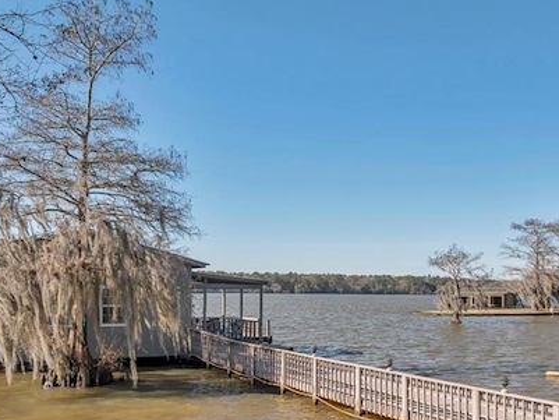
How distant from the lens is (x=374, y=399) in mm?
11436

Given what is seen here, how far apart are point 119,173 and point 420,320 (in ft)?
130

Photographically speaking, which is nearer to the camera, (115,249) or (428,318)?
(115,249)

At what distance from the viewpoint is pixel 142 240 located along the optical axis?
1547 centimetres

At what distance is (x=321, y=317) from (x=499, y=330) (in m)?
20.4

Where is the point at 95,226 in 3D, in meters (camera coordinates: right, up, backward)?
(-4.27, -0.41, -15.09)

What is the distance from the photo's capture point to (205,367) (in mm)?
19702

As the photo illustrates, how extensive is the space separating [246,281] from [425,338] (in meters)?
13.8

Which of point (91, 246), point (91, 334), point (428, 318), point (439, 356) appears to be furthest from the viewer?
point (428, 318)

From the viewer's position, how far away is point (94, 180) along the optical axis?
52.7ft

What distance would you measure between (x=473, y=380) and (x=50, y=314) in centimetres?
1125

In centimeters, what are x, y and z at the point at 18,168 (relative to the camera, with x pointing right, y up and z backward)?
(-615, 97, -1558)

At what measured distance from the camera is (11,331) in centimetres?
1424

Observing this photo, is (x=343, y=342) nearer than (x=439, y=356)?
No

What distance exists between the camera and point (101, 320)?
58.9 ft

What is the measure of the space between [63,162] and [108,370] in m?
5.38

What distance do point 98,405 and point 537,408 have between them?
946 centimetres

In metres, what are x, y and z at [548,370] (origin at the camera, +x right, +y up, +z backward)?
(8.60, -5.13, -19.06)

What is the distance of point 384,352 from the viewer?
2569cm

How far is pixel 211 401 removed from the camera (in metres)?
14.1

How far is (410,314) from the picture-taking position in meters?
60.1

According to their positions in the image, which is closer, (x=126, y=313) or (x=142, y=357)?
(x=126, y=313)

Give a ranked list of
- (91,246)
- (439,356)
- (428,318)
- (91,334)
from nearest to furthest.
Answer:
(91,246)
(91,334)
(439,356)
(428,318)
